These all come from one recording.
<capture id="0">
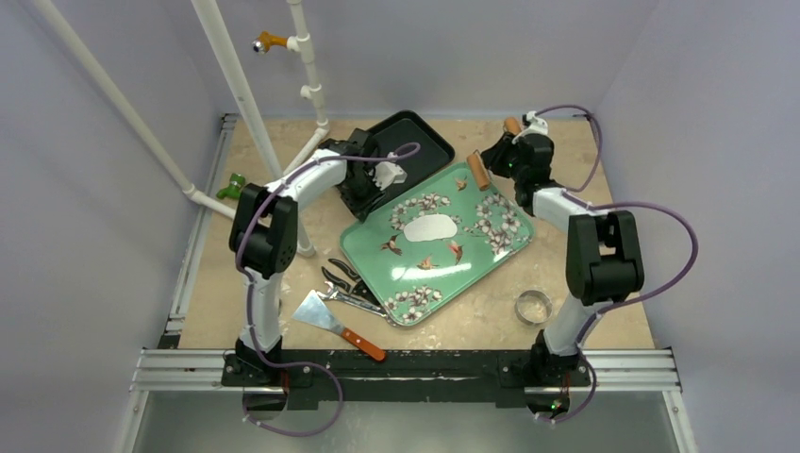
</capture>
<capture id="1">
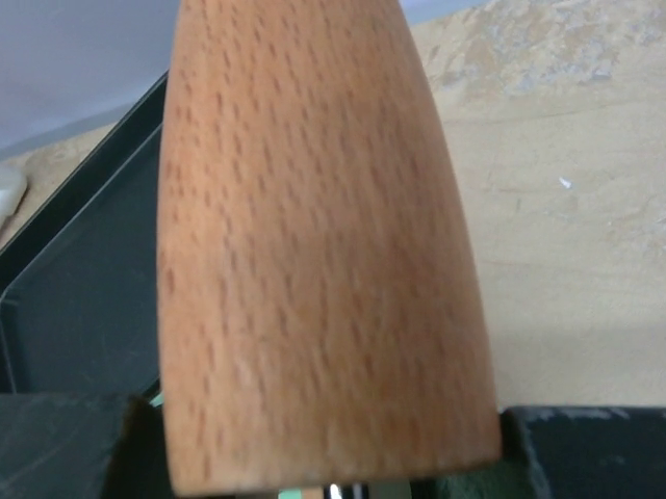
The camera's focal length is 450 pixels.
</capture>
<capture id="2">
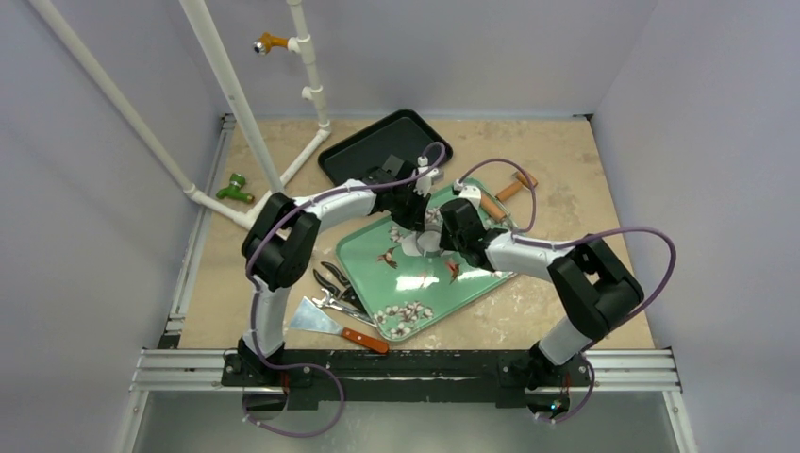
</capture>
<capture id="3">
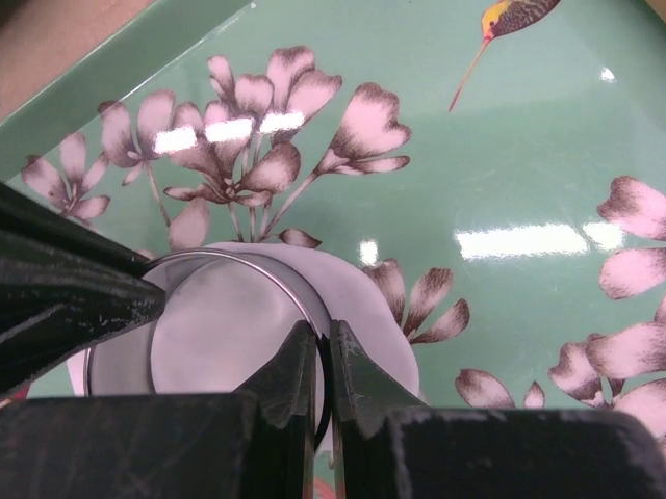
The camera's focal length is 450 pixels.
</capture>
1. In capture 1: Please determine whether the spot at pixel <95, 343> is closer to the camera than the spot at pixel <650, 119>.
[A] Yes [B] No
[B] No
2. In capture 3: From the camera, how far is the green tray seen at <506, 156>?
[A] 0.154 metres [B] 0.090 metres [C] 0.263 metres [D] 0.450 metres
[A] 0.154 metres
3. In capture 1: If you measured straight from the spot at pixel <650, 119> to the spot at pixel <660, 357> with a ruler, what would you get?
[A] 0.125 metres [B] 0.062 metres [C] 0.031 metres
[A] 0.125 metres
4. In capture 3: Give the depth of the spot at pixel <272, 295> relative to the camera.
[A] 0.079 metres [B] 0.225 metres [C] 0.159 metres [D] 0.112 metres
[C] 0.159 metres
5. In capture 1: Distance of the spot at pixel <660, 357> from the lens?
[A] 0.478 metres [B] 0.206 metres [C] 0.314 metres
[B] 0.206 metres
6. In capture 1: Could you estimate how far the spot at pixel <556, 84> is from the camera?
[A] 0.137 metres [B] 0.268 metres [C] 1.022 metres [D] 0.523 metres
[B] 0.268 metres
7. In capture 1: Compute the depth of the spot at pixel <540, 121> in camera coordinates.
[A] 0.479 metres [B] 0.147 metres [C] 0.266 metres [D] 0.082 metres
[C] 0.266 metres
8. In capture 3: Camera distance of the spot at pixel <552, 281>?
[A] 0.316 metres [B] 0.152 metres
[B] 0.152 metres
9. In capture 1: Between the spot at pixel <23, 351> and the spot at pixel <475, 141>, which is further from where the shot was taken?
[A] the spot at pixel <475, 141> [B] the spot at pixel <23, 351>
[B] the spot at pixel <23, 351>
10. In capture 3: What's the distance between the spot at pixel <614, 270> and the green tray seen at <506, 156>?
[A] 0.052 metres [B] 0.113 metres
[A] 0.052 metres
